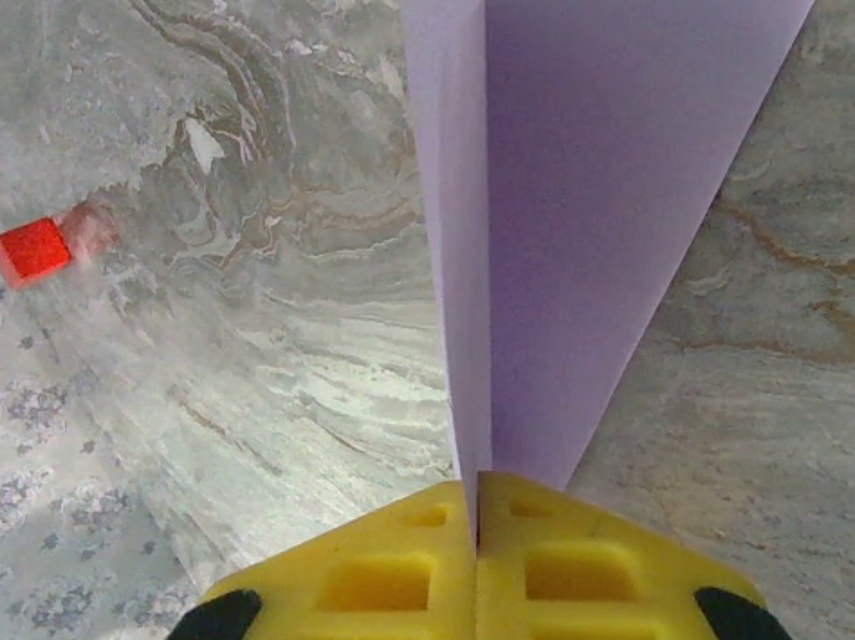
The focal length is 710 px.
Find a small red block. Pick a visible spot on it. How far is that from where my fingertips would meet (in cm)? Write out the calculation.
Where the fingertips would meet: pixel (477, 512), depth ≈ 9.3 cm
Small red block: pixel (27, 253), depth ≈ 41.0 cm
Forward = object depth - fingertip depth = 41.0 - 9.3 = 31.7 cm
Right of the fingertips ≈ -26.0 cm
Down from the fingertips ≈ -3.1 cm
Total distance = sqrt(forward^2 + right^2 + down^2) = sqrt(31.7^2 + (-26.0)^2 + (-3.1)^2) = 41.1 cm
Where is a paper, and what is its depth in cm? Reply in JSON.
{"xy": [585, 100], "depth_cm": 11.0}
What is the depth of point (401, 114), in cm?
15.1
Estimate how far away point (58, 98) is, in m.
0.311
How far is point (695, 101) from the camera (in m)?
0.098
